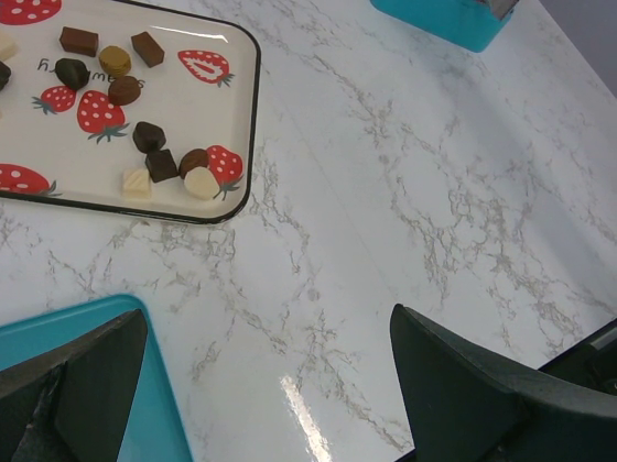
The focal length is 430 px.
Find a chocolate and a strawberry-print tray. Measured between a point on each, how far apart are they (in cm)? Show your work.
Chocolate: pixel (77, 41), depth ≈ 44.5 cm
Strawberry-print tray: pixel (60, 147), depth ≈ 41.6 cm
Offset across the image ≈ 12.0 cm
Depth offset = 44.5 - 41.6 = 2.9 cm
Straight-line distance = sqrt(offset across the image^2 + depth offset^2) = sqrt(12.0^2 + 2.9^2) = 12.3 cm
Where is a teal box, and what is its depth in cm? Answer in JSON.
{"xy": [466, 22], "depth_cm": 57.5}
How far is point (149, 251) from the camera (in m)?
0.403
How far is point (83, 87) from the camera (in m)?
0.444
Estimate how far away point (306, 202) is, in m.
0.459
